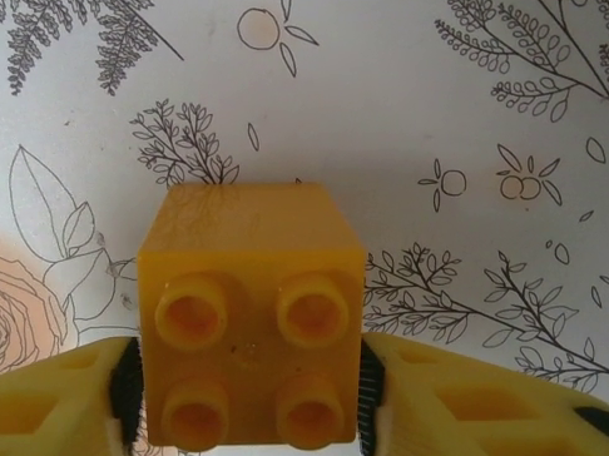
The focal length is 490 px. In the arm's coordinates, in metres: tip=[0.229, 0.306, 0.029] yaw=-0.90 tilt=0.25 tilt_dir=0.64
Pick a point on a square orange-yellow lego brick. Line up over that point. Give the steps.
Square orange-yellow lego brick: at (251, 248)
Going straight down, the gripper lands at: (248, 357)
Gap right in the picture ≈ 0.001 m
Gap up in the picture ≈ 0.026 m
Picture right, in the arm's axes = (cos(yaw), sin(yaw)) = (cos(-0.90), sin(-0.90)) = (0.622, -0.783)
Picture up, in the arm's axes = (-sin(yaw), cos(yaw)) = (0.783, 0.622)
Move = gap right × picture right + gap up × picture up = 0.001 × (0.622, -0.783) + 0.026 × (0.783, 0.622) = (0.021, 0.015) m
Goal = tip + move = (0.229, 0.306) + (0.021, 0.015) = (0.250, 0.321) m
Distance to move = √(0.021² + 0.015²) = 0.026 m
Lined up before the move (within 0.02 m)? 0.026 ≥ 0.02, so no
